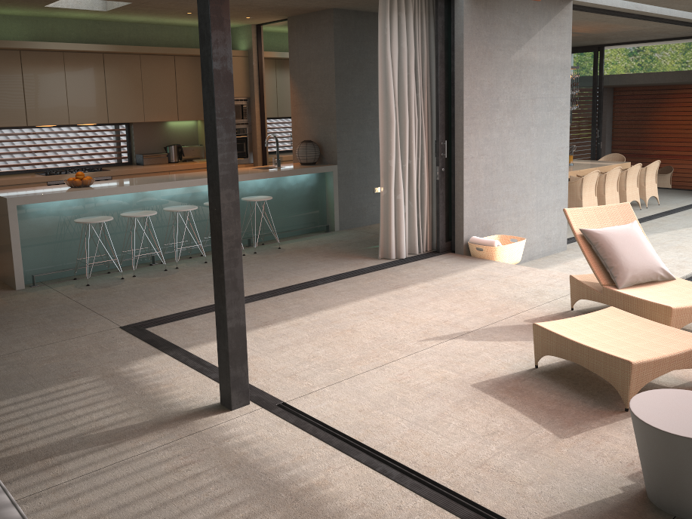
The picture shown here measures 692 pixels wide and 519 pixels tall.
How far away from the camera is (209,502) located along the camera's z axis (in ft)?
9.71

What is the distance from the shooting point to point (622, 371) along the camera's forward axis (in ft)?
12.1

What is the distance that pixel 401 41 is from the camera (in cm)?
696

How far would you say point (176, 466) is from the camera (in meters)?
3.26

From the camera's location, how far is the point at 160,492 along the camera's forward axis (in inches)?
120

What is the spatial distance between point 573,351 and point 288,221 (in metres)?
5.30

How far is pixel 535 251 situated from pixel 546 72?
2.26 metres

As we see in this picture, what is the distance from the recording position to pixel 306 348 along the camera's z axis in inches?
189

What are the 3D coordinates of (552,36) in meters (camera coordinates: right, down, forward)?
(2.58, -2.77, 8.10)

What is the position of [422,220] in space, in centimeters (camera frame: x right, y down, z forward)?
(87, -44, 759)

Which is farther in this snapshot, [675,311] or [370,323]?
[370,323]

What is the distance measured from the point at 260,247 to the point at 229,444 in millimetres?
4847

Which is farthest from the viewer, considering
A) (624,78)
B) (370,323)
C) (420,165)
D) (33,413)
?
(624,78)

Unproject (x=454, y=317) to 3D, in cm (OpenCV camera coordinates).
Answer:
(87, 46, 539)

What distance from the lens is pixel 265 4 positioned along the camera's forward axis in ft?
26.5

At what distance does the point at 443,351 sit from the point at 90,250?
166 inches

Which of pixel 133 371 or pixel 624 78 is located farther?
pixel 624 78

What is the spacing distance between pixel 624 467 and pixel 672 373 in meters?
1.29

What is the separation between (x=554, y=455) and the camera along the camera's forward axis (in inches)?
130

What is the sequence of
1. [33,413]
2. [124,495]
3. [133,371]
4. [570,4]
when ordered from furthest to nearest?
[570,4] > [133,371] > [33,413] > [124,495]

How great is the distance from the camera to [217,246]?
3646 mm

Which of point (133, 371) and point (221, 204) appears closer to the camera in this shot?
point (221, 204)

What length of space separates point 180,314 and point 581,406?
326 centimetres
